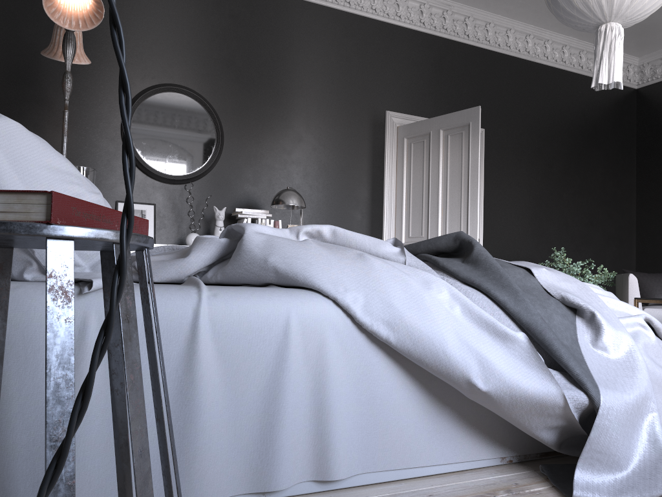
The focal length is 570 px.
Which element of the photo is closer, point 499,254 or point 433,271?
point 433,271

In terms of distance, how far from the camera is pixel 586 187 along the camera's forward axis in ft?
25.3

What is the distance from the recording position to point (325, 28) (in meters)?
6.02

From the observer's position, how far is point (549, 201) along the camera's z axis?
7396mm

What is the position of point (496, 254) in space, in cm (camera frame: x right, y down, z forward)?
(202, -6, 698)

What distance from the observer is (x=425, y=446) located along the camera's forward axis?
1801 millimetres

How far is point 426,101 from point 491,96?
3.22 feet

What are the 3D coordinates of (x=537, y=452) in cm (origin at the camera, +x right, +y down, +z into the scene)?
(72, 67, 201)

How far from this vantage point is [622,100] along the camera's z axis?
8.09m

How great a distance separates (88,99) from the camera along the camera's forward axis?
497 centimetres

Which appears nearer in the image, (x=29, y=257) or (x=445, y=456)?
(x=29, y=257)

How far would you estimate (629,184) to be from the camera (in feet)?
26.6

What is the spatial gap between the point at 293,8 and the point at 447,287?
4892 millimetres

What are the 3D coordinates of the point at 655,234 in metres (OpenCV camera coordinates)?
(4.45, -0.35, 7.88)

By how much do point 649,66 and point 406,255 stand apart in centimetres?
778

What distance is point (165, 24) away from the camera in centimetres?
529

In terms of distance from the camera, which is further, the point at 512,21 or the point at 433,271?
the point at 512,21

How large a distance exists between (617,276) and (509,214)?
141 cm

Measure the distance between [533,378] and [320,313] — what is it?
649mm

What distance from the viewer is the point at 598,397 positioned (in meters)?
1.67

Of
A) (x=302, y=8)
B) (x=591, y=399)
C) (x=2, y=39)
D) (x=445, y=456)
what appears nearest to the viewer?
(x=591, y=399)

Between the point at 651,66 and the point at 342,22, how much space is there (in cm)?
471

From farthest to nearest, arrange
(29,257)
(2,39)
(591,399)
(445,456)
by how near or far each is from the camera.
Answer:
1. (2,39)
2. (445,456)
3. (591,399)
4. (29,257)
